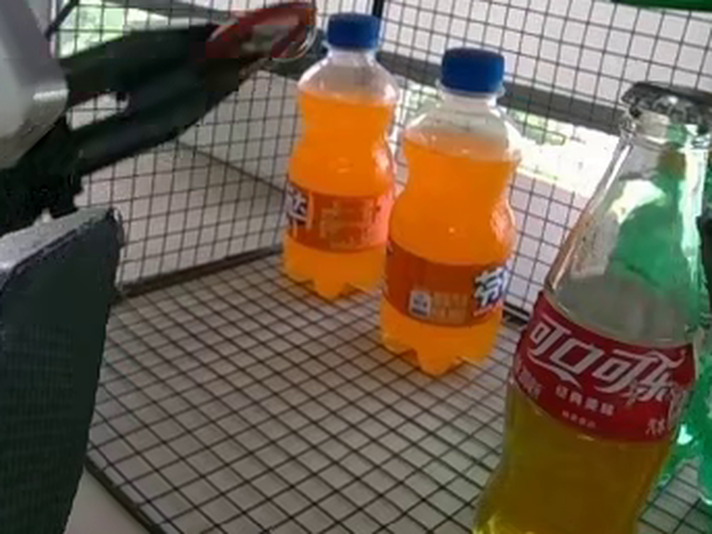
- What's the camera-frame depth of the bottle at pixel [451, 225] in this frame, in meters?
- The bottle at pixel [451, 225] sits about 0.398 meters away.
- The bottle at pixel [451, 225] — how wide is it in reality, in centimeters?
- About 6.0 centimeters across.
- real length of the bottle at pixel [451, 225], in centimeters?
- I make the bottle at pixel [451, 225] about 16.8 centimeters.
